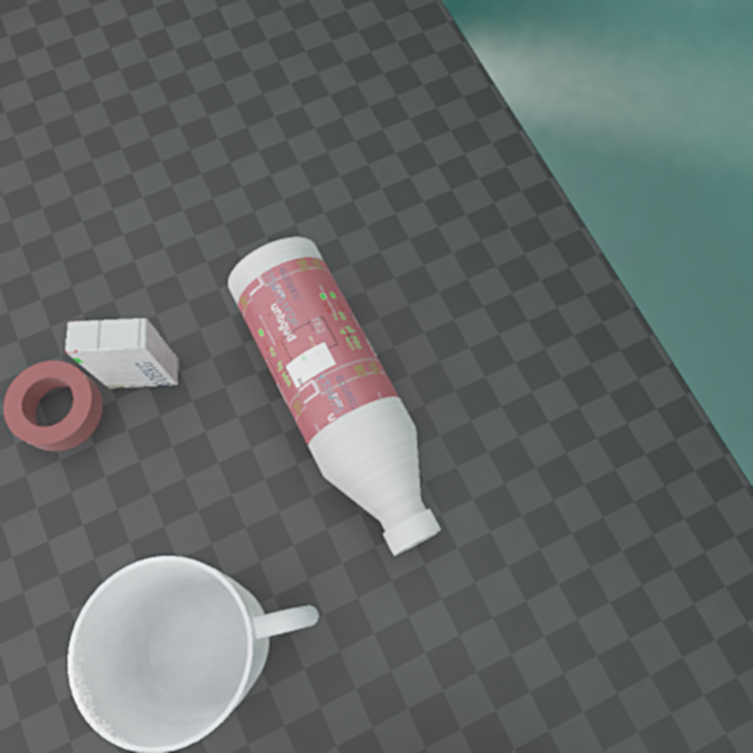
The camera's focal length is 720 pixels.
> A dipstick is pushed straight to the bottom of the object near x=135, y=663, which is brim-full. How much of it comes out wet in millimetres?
95
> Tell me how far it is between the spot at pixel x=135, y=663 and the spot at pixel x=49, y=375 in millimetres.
182
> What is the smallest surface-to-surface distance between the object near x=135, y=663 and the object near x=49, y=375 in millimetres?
110
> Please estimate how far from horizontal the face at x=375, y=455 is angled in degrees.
25
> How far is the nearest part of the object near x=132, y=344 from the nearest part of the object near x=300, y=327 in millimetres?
50
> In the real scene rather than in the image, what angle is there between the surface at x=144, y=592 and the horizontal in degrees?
86
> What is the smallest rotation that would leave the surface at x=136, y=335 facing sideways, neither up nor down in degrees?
89
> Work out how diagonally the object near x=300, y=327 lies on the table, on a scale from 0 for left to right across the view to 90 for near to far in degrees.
63
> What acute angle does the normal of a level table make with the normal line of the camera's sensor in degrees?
18
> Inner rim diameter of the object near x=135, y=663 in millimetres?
79
